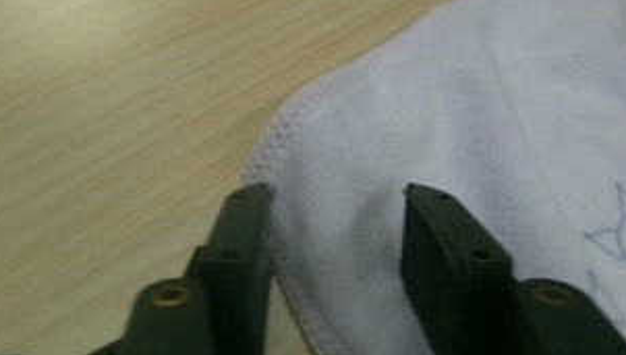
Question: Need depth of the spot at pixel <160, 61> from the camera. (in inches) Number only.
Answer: 5.5

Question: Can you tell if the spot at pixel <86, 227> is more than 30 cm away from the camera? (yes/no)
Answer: no

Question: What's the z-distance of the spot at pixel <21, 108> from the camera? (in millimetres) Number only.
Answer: 122

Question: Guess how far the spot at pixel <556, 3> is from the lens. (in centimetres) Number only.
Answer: 20.1

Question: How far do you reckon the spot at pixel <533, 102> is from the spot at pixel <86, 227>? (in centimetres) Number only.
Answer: 15.5

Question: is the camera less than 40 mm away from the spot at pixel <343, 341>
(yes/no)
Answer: no

